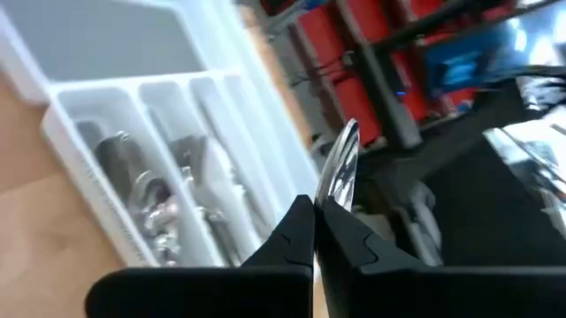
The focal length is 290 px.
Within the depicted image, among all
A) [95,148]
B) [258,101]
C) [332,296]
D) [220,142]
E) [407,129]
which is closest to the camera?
[332,296]

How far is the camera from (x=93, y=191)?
7.65 inches

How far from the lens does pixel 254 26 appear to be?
1.858 ft

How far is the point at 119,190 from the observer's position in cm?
18.8

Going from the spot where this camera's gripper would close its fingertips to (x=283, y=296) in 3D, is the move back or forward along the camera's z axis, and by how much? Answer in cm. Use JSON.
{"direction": "back", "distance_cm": 7.4}

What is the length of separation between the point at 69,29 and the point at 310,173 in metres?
0.340

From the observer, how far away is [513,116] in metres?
0.464

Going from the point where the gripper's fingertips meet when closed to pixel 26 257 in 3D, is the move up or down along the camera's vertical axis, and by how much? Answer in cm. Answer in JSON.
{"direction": "down", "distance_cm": 3.7}

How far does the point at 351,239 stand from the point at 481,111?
50.4 cm

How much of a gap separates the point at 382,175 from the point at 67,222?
386mm

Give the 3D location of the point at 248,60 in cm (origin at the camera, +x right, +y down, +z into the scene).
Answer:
(-5.4, -15.2, 42.9)

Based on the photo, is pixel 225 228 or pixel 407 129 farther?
pixel 407 129

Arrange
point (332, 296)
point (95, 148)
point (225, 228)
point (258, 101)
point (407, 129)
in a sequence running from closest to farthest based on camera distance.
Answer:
point (332, 296), point (95, 148), point (225, 228), point (258, 101), point (407, 129)

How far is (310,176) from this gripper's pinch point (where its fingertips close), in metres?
0.351

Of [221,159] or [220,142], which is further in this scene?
[220,142]

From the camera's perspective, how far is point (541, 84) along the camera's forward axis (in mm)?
456

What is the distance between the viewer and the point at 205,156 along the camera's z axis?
0.282m

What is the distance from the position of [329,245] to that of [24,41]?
0.250m

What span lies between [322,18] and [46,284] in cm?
273.7

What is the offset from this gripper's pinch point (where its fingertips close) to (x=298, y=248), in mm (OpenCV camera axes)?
(-7, 1, -44)

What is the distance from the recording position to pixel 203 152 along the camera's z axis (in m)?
0.281

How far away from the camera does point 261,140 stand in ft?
1.321

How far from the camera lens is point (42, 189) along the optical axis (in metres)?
0.182

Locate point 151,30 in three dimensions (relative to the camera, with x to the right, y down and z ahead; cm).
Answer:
(-14.7, -14.5, 31.3)

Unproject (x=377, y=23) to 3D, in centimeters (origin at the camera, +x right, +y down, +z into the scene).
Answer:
(76.2, -114.9, 235.9)

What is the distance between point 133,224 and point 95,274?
0.044m

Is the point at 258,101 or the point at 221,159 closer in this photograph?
the point at 221,159
